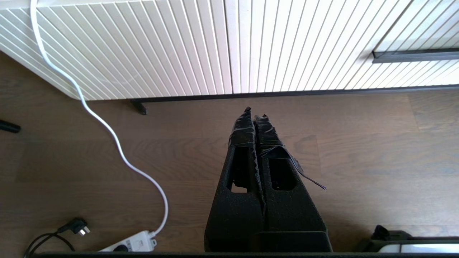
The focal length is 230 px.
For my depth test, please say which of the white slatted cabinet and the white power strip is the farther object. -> The white power strip, by depth.
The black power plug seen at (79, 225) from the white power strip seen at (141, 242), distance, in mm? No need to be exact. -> 200 millimetres
